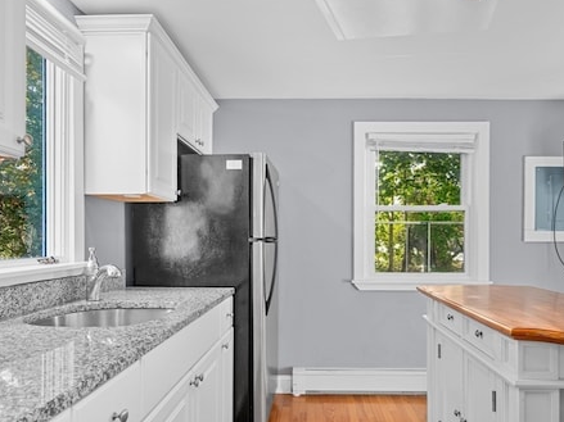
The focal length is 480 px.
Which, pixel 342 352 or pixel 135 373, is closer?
pixel 135 373

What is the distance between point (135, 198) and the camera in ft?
8.41

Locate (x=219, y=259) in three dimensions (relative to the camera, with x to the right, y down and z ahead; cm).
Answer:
(-36, 28, 280)

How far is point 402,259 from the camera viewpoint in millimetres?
3936

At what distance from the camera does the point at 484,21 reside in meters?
2.48

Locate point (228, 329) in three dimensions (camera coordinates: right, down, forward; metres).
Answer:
(-0.29, 0.65, 2.62)

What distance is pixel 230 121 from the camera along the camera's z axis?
393 cm

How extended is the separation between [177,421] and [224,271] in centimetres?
119

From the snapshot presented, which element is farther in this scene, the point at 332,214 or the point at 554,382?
the point at 332,214

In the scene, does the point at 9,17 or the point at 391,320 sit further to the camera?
the point at 391,320

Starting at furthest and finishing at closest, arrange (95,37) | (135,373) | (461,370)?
(95,37) > (461,370) > (135,373)

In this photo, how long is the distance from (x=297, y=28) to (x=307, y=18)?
135 millimetres

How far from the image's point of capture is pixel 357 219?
3.82m

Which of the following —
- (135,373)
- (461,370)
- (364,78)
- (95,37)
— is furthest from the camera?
(364,78)

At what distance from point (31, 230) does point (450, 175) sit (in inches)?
122

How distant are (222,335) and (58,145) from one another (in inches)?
47.7

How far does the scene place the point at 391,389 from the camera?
3689 mm

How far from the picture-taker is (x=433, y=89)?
365 centimetres

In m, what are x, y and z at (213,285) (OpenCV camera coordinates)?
(-0.39, 0.43, 2.79)

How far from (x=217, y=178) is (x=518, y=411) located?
77.9 inches

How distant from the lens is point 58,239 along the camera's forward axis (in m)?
2.28

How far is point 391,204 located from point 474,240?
2.40 ft

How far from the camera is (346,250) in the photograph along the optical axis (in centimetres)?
384
